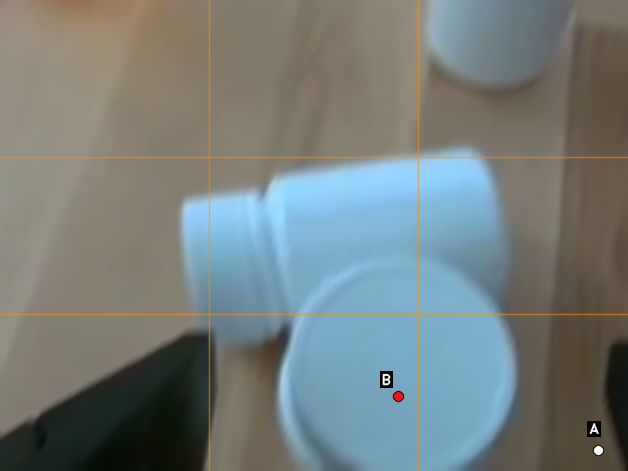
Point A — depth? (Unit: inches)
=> About 6.6 inches from the camera.
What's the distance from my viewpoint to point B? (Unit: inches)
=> Approximately 4.1 inches.
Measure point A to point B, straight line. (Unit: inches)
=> My estimate is 3.5 inches.
